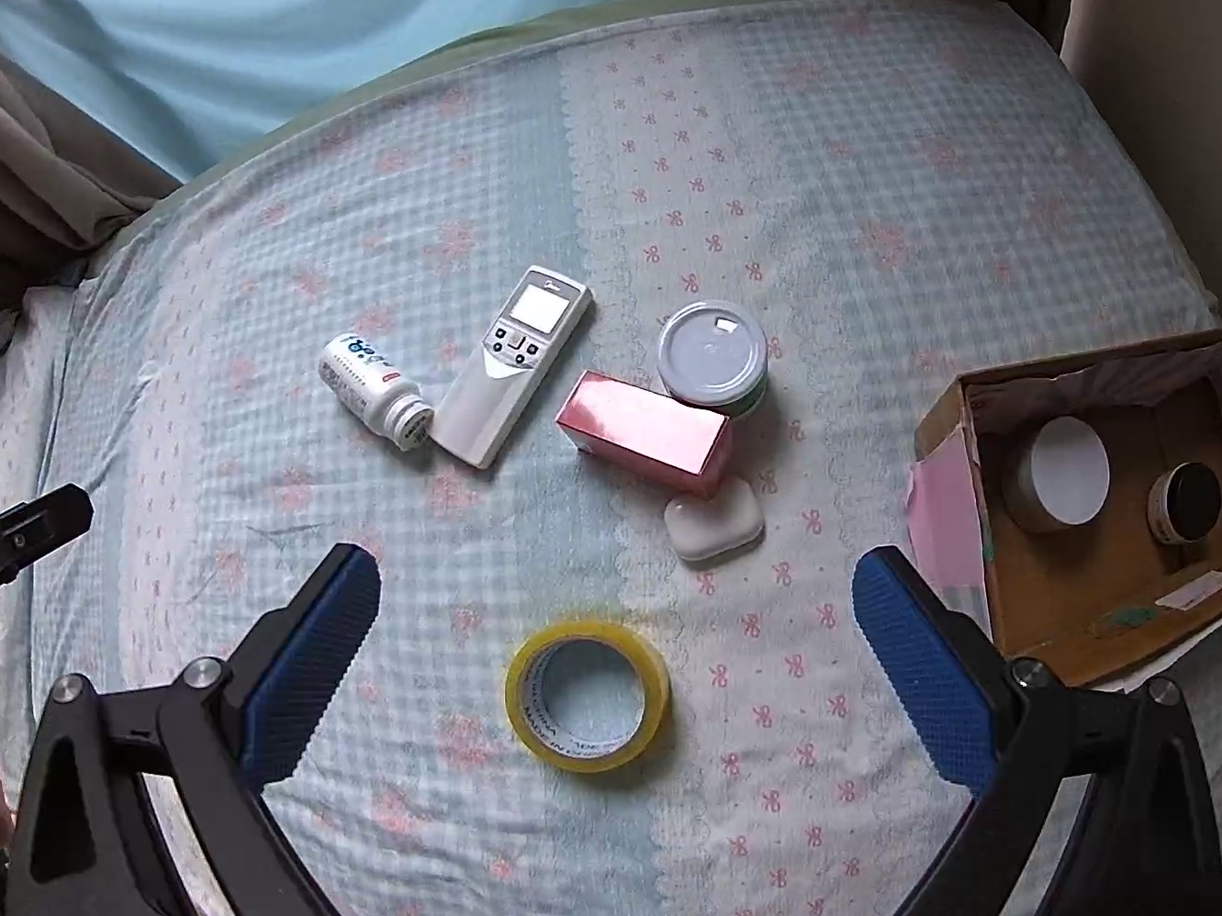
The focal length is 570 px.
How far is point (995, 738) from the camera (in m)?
0.055
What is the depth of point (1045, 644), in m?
0.257
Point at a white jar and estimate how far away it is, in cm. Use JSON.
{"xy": [364, 379], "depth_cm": 39.1}
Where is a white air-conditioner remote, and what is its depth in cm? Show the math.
Pixel: (532, 325)
Edge pixels: (452, 452), (562, 276)
Size in the image = √((562 − 452)² + (452 − 276)²) = 208 px
True size ≈ 15.2 cm
Distance = focal length × true size / size in the image = 570 × 15.2 / 208 = 41.7 cm
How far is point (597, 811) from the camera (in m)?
0.290
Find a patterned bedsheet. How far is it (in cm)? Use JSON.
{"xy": [899, 180], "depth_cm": 39.6}
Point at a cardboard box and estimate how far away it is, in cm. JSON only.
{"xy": [1072, 574], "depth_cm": 26.8}
